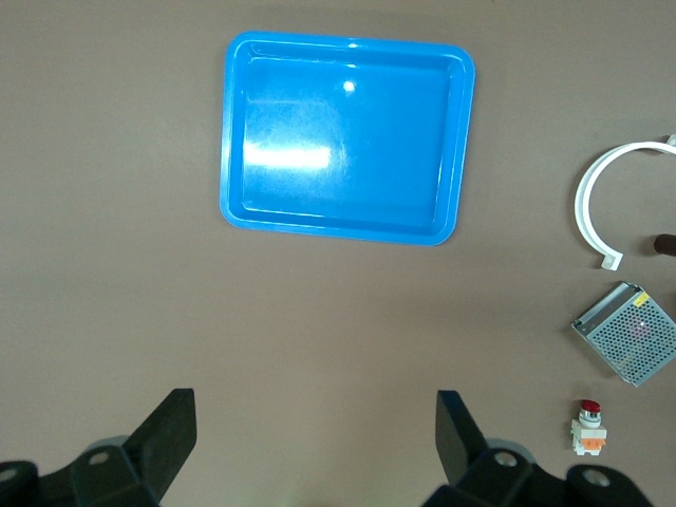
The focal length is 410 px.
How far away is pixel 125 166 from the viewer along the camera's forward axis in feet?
1.984

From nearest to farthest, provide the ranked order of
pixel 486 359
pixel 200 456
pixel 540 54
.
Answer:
pixel 540 54
pixel 486 359
pixel 200 456

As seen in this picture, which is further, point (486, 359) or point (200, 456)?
point (200, 456)

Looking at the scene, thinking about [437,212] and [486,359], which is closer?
[437,212]

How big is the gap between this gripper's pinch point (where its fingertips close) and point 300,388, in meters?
0.508

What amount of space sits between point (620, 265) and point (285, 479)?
620 millimetres

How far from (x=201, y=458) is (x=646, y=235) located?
774mm

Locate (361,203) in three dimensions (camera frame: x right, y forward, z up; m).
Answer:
(0.030, 0.597, 0.080)

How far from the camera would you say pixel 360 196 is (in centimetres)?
59.5

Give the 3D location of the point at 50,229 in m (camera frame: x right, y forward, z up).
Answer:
(-0.449, 0.626, 0.044)

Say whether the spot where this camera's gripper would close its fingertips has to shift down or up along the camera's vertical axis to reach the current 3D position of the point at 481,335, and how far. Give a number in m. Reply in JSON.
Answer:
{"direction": "down", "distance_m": 0.055}

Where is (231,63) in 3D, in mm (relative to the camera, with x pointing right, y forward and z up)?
(-146, 544, 260)

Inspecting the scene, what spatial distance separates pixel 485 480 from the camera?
96 mm

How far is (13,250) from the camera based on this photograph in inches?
24.99

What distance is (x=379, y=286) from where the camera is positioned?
2.019 ft

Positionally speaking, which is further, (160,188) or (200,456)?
(200,456)

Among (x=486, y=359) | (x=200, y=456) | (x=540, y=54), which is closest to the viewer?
(x=540, y=54)

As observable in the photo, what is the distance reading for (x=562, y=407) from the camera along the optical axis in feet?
2.074

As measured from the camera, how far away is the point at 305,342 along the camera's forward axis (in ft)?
2.084

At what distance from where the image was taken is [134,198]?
2.007ft

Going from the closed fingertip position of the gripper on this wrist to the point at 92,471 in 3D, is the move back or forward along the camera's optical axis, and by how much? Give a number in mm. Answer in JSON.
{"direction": "back", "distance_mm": 65}

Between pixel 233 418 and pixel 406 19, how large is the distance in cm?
65.2

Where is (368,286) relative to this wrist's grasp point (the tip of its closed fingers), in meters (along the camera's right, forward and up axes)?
(0.050, 0.452, 0.019)

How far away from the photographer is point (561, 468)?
0.649 meters

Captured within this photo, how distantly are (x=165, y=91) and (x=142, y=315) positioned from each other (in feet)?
1.116

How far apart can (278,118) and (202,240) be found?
21.2 cm

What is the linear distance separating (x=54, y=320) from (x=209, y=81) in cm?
45.0
